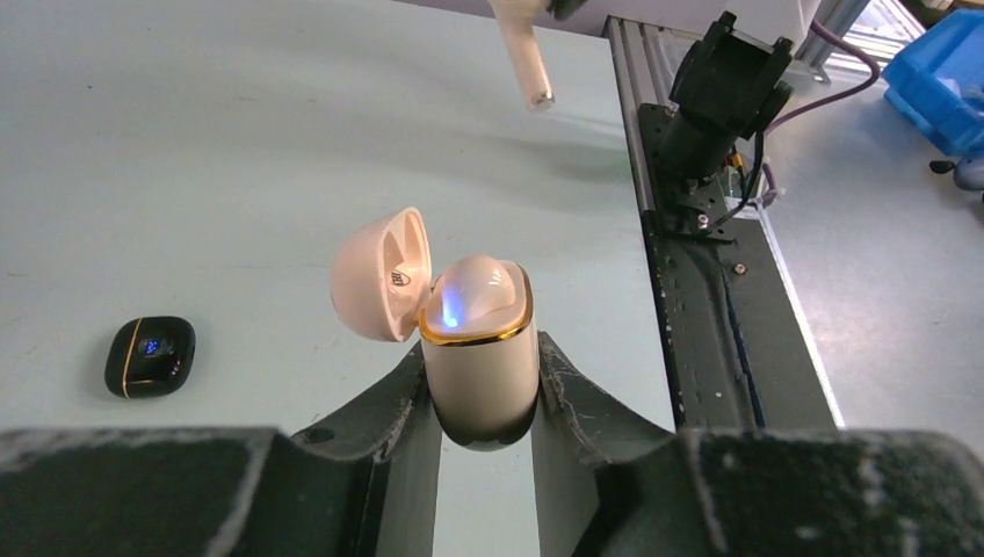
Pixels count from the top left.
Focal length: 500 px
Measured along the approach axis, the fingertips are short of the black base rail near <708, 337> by 14 cm.
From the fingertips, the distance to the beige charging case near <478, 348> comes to 6 cm.
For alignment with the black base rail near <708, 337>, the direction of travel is right.
